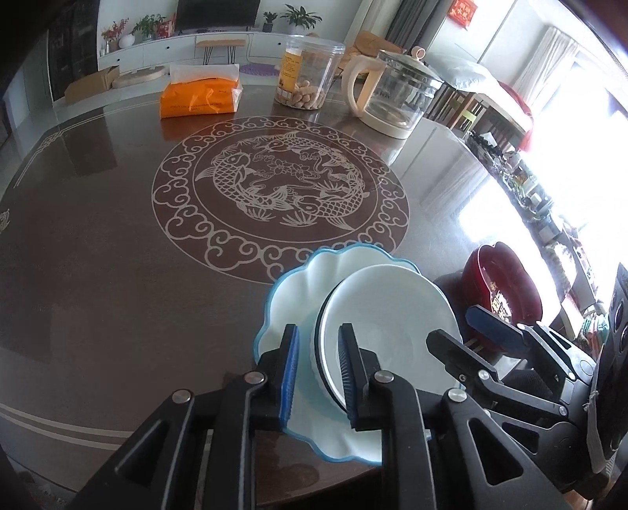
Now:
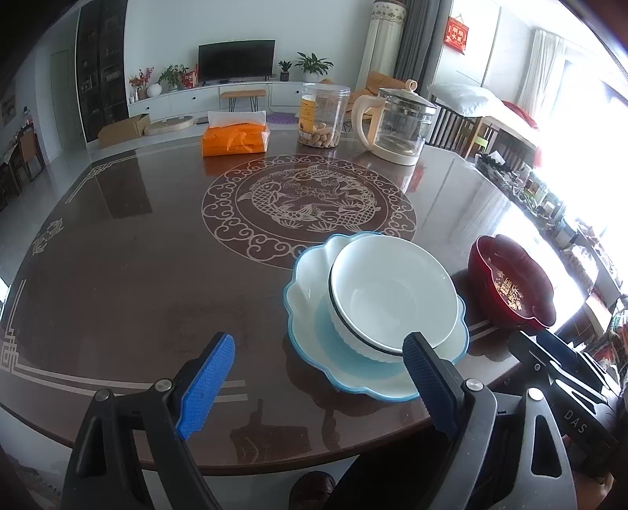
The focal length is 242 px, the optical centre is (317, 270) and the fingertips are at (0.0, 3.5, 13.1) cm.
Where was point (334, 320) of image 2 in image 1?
[317, 379]
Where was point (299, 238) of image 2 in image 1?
[270, 236]
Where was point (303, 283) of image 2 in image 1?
[278, 319]
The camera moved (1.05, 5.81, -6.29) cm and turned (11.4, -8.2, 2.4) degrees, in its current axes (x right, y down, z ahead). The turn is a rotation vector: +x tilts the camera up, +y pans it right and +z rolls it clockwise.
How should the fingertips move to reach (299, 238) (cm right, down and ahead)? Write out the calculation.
Match in image 1: (270, 236)
Lens distortion: small
With the camera's turn undone = (270, 236) rotated by (-11.4, 8.2, -2.4) degrees = (305, 286)
Disparity in y = 286 - 238 = 48 px
Pixels from centre = 286 - 270 = 16 px
Depth = (focal length * move down - pixels from centre * move ahead) / disparity = (242 * 5.81 - 16 * (-6.29)) / 48 = (1406.02 - (-100.64)) / 48 = 1506.66 / 48 = 31.4 cm
Right of the camera = (x - centre x) * depth / focal length = (299 - 317) * 31.4 / 242 = -2.3 cm
Down from the camera = (y - centre y) * depth / focal length = (238 - 270) * 31.4 / 242 = -4.2 cm
From the fingertips = (right, down, depth) - fingertips = (-2.3, -4.2, 31.4) - (0.0, 3.5, 13.1) = (-2.3, -7.7, 18.3) cm
Between the fingers? no
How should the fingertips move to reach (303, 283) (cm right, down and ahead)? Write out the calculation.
Match in image 1: (278, 319)
Lens distortion: small
With the camera's turn undone = (278, 319) rotated by (-11.4, 8.2, -2.4) degrees = (315, 372)
Disparity in y = 372 - 283 = 89 px
Pixels from centre = 372 - 270 = 102 px
Depth = (focal length * move down - pixels from centre * move ahead) / disparity = (242 * 5.81 - 102 * (-6.29)) / 89 = (1406.02 - (-641.58)) / 89 = 2047.6 / 89 = 23.0 cm
Right of the camera = (x - centre x) * depth / focal length = (303 - 317) * 23.0 / 242 = -1.3 cm
Down from the camera = (y - centre y) * depth / focal length = (283 - 270) * 23.0 / 242 = 1.2 cm
From the fingertips = (right, down, depth) - fingertips = (-1.3, 1.2, 23.0) - (0.0, 3.5, 13.1) = (-1.3, -2.3, 9.9) cm
Between the fingers? no
